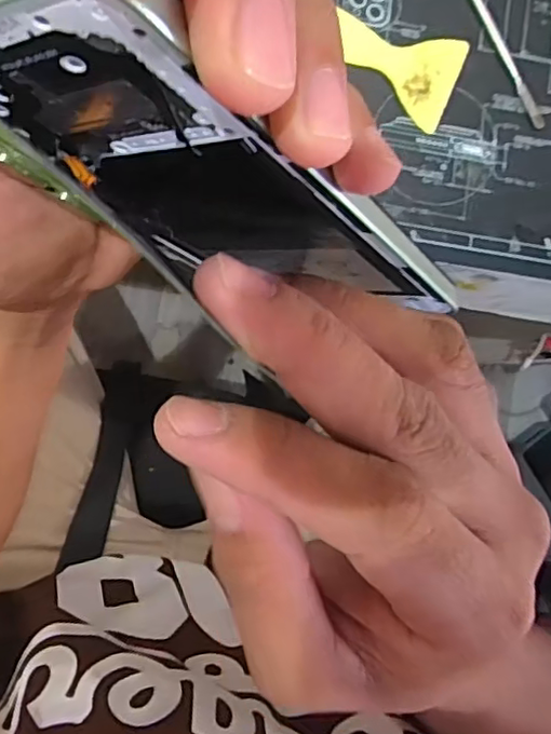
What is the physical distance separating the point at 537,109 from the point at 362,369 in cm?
31.3

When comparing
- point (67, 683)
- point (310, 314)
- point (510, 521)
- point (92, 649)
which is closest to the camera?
point (310, 314)

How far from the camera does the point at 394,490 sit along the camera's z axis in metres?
0.135

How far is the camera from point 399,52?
1.212 feet

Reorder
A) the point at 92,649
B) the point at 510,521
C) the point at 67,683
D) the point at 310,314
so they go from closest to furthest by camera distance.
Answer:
the point at 310,314 < the point at 510,521 < the point at 67,683 < the point at 92,649

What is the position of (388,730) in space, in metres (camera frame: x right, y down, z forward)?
(0.046, 0.153, 0.288)

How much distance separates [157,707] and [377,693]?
100 millimetres

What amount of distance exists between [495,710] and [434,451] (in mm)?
164

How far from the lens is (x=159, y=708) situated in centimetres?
23.3

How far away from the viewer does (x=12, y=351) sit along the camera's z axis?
21.6cm

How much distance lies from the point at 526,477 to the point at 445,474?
3.623 ft

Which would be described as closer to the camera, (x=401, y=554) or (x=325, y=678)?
(x=401, y=554)

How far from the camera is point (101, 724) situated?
21.6 centimetres

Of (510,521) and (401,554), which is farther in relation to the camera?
(510,521)

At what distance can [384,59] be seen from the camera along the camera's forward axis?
368mm

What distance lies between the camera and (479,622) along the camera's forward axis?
5.93 inches

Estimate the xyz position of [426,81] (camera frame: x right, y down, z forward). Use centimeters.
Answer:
(8.2, -16.0, 37.0)

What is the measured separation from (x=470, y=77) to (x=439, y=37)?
28mm

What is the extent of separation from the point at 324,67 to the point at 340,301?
5.6 centimetres

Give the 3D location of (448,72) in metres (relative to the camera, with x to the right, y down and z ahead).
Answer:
(0.095, -0.165, 0.372)

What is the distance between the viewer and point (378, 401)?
138 mm

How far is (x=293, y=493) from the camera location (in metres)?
0.131

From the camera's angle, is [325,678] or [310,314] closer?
[310,314]
